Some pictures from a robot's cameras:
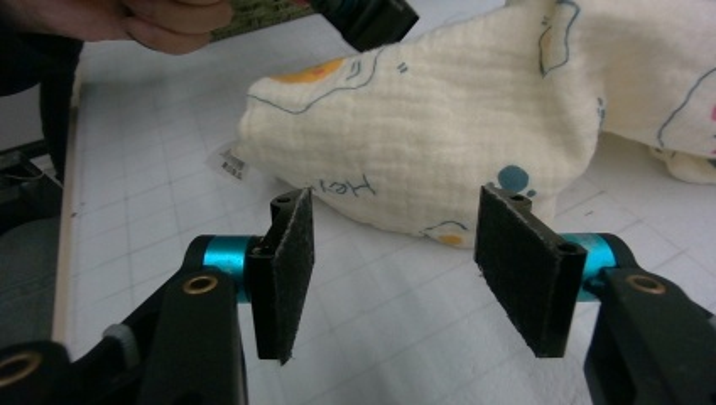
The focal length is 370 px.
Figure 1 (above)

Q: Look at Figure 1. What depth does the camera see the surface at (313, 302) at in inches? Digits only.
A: 5.9
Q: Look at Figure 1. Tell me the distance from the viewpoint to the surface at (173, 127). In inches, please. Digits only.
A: 9.3
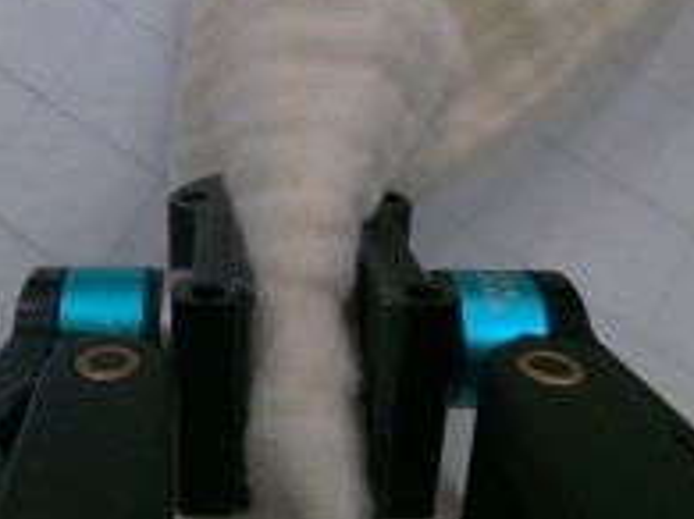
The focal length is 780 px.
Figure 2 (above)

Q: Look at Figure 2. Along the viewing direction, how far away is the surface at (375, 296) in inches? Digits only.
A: 3.2
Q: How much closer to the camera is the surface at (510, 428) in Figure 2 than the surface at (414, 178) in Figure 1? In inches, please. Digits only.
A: 3.1
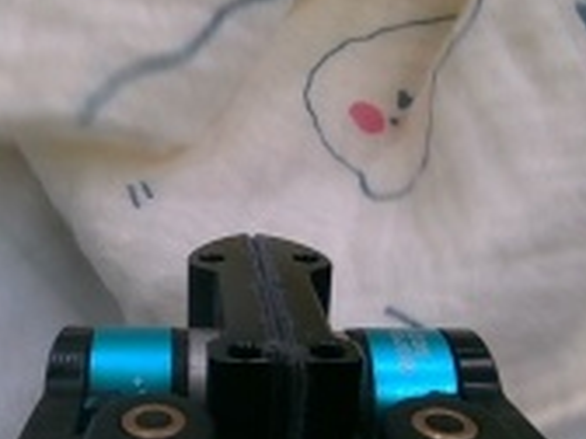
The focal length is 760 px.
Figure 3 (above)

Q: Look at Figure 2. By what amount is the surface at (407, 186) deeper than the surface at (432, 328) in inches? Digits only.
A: 1.1
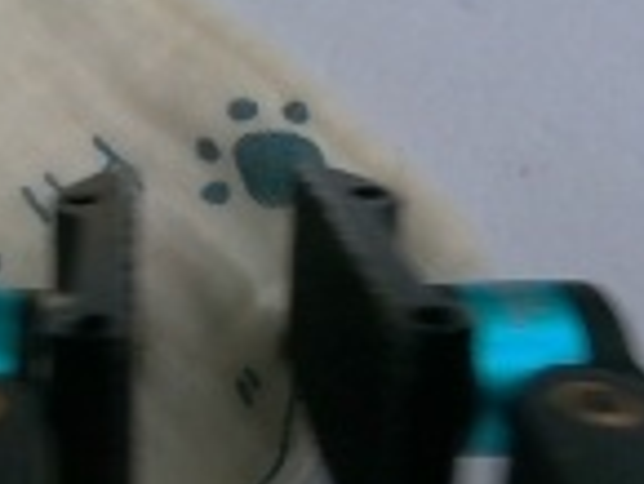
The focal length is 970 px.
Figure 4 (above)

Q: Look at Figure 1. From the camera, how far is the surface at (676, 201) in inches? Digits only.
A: 6.7
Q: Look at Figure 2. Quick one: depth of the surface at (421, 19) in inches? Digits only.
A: 3.6
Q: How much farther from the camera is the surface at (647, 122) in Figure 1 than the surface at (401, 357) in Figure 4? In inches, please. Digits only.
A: 3.1
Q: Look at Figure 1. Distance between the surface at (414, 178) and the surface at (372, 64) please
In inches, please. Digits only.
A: 2.0
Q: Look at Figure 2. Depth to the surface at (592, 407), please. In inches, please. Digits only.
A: 2.7
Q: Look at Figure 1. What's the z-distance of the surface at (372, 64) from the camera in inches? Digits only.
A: 5.9
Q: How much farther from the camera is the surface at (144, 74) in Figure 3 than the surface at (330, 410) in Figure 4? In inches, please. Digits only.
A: 1.9
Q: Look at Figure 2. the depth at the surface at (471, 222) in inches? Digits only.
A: 4.8
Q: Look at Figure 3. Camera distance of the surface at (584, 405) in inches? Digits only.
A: 5.6
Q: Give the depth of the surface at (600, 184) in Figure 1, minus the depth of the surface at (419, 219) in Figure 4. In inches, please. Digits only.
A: 2.7
